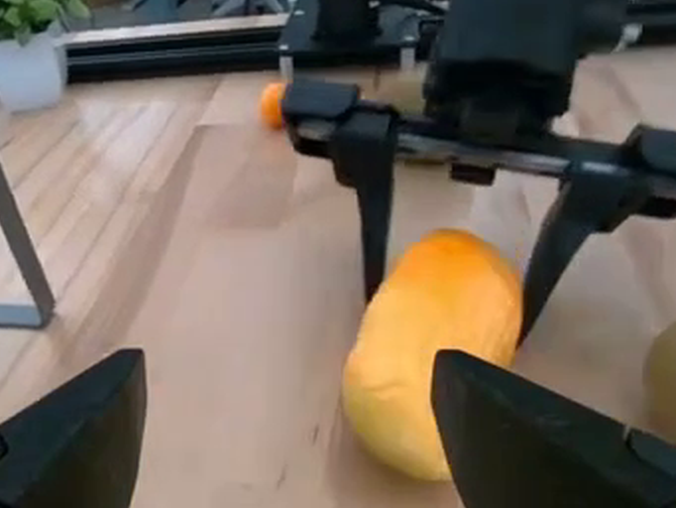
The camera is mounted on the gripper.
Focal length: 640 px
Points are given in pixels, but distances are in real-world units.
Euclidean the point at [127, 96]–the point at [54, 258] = 0.262 m.
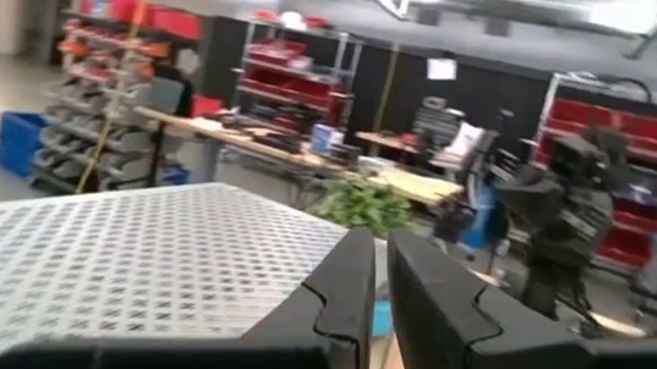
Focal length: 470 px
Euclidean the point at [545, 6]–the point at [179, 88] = 3.722 m.
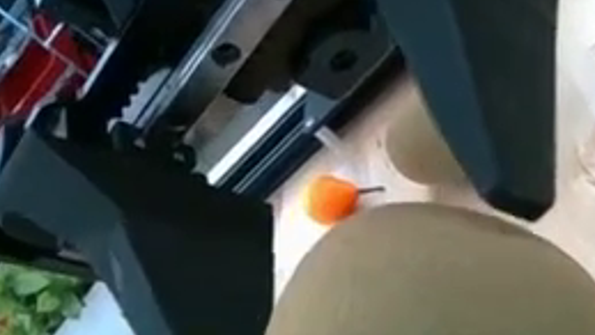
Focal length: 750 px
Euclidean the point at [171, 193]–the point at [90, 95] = 0.029 m.
